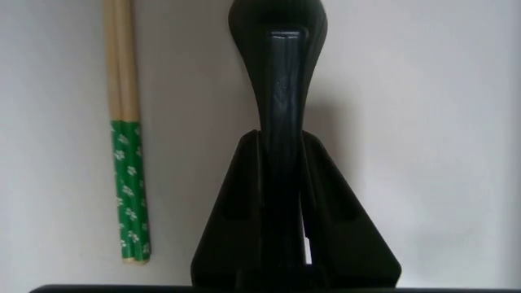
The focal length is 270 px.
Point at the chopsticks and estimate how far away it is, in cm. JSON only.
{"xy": [126, 163], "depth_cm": 13.7}
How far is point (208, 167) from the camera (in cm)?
15.0
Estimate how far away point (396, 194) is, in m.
0.157
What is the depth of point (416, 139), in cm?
15.3
